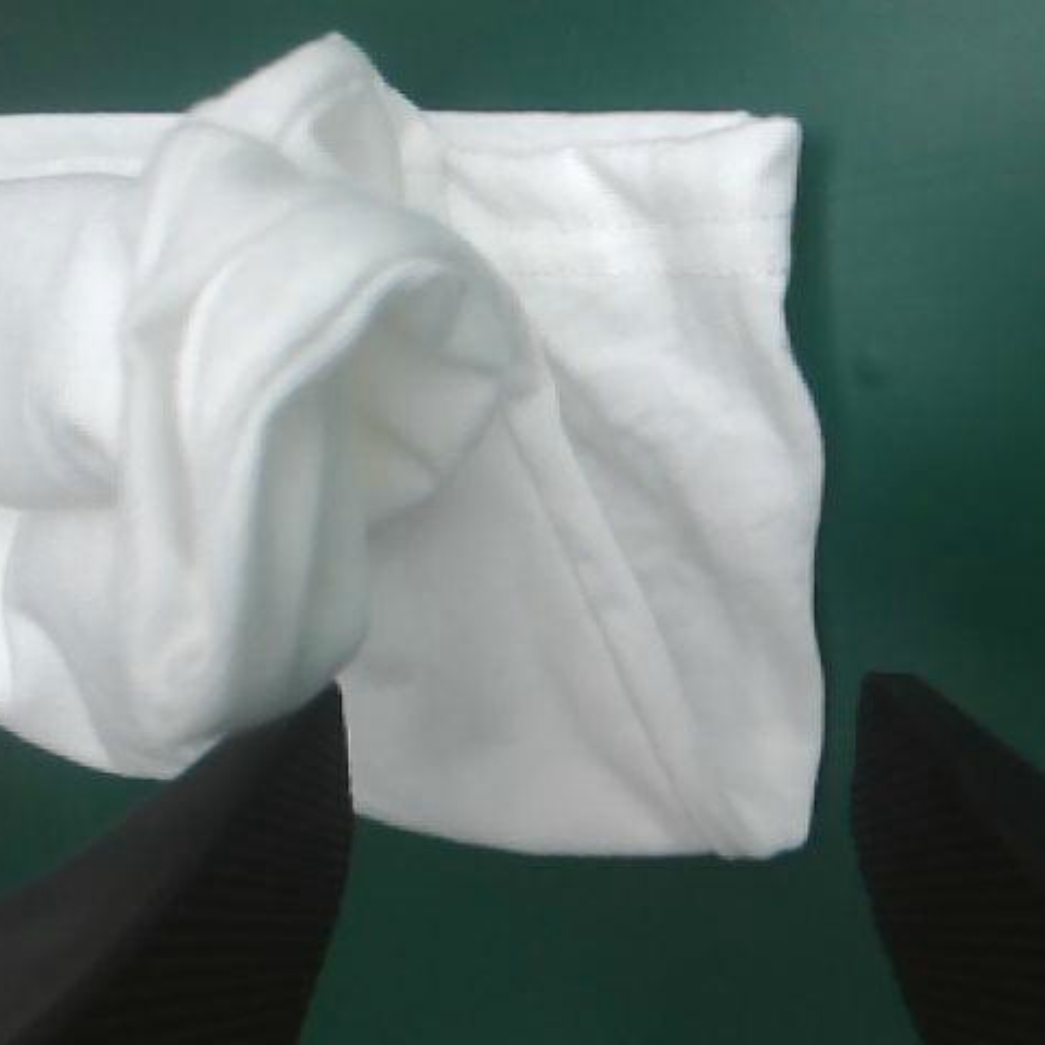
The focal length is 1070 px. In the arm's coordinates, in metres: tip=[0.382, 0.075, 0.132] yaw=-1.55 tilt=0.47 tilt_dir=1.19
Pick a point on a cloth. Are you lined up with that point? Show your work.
Cloth: at (551, 382)
Going straight down, the gripper lands at: (713, 636)
Offset right in the image ≈ -0.026 m
Offset up in the image ≈ 0.038 m
Image right, in the arm's axes = (cos(yaw), sin(yaw)) = (cos(-1.55), sin(-1.55)) = (0.021, -1.000)
Image up, in the arm's axes = (-sin(yaw), cos(yaw)) = (1.000, 0.021)
Move = offset right × image right + offset up × image up = -0.026 × (0.021, -1.000) + 0.038 × (1.000, 0.021) = (0.037, 0.027) m
New position = tip + move = (0.382, 0.075) + (0.037, 0.027) = (0.419, 0.102) m
Length of the move = √(0.037² + 0.027²) = 0.046 m
Lined up (within 0.02 m)? 0.046 ≥ 0.02, so no
